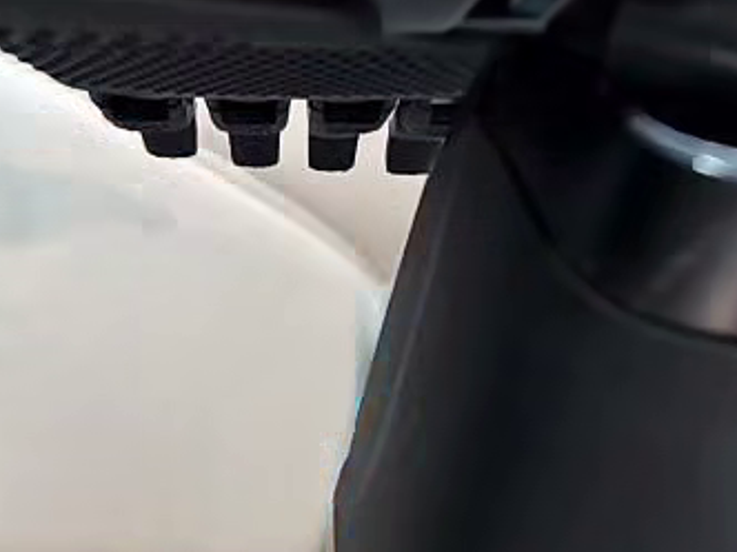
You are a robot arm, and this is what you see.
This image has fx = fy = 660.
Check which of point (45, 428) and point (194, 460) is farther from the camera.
point (194, 460)
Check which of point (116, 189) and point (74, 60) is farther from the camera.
point (116, 189)
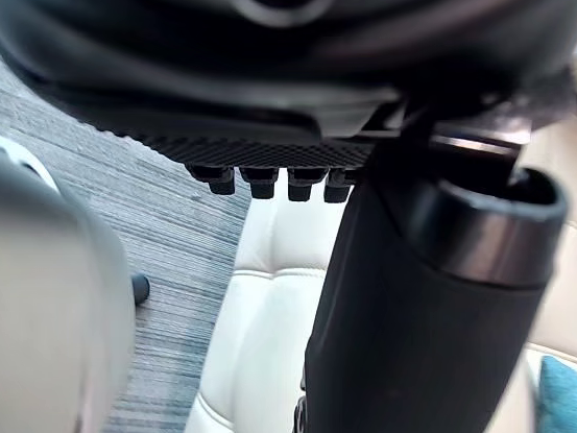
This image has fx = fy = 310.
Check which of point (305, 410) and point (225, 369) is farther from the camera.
point (225, 369)
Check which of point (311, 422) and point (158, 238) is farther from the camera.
point (158, 238)
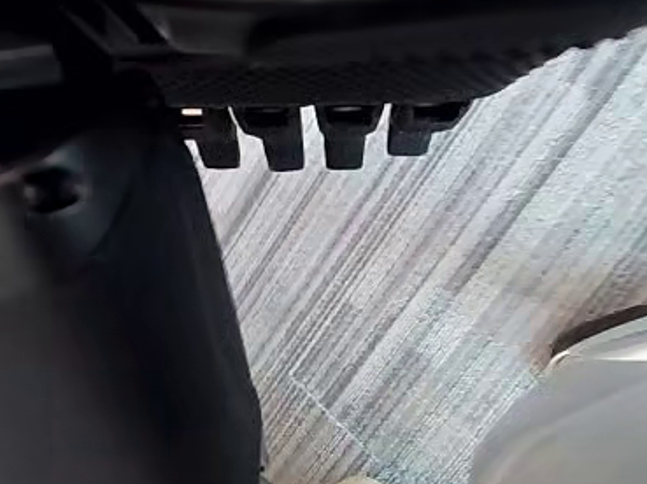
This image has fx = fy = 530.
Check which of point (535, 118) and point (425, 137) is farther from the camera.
point (535, 118)
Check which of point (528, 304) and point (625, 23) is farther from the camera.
point (528, 304)
